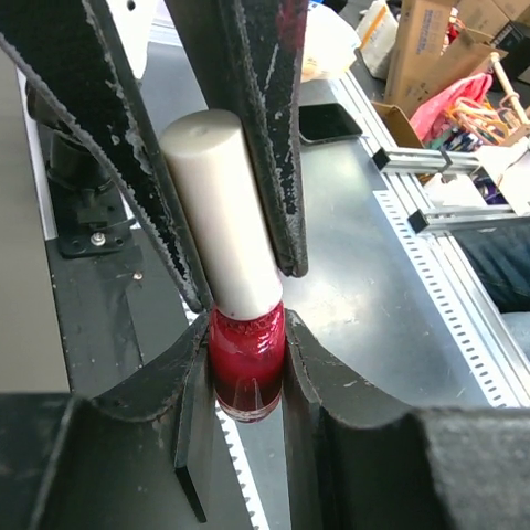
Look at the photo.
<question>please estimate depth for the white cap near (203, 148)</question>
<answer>6.9 centimetres</answer>
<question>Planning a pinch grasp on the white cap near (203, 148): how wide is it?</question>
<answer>1.4 centimetres</answer>
